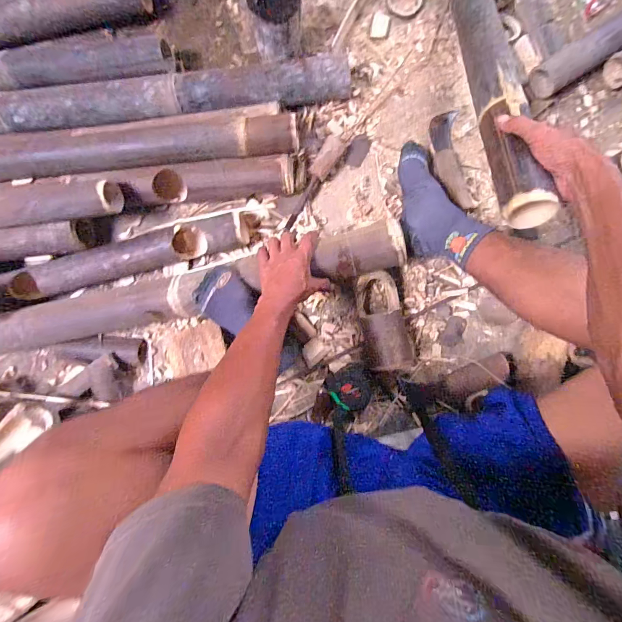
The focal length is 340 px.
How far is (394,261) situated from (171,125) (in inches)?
18.52

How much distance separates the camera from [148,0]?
2.308 ft

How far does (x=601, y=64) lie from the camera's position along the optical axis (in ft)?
2.076

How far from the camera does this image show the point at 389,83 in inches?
26.63

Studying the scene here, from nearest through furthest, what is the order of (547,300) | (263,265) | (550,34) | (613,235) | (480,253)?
(613,235)
(547,300)
(480,253)
(263,265)
(550,34)

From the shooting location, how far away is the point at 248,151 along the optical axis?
0.608 metres

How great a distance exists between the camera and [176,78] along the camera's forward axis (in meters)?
0.631

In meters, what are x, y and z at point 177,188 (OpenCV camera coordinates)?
(-0.268, -0.247, 0.674)

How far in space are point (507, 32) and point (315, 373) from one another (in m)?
0.785

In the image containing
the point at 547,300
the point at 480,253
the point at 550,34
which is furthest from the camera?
the point at 550,34

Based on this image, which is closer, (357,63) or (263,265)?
(263,265)

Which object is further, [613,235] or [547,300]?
[547,300]

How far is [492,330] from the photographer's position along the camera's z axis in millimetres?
662

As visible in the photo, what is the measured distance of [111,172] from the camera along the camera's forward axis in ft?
2.123

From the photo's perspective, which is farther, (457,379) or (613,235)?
(457,379)

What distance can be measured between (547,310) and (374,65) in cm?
58.6

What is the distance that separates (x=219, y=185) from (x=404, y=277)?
41.3 centimetres

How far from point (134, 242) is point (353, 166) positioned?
46.8cm

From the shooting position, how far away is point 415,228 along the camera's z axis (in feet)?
1.925

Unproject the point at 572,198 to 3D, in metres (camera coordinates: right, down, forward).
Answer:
(0.302, -0.129, 0.381)

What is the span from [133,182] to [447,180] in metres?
0.607

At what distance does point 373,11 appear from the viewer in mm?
674

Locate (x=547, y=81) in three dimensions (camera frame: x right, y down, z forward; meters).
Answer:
(0.445, -0.432, 0.614)
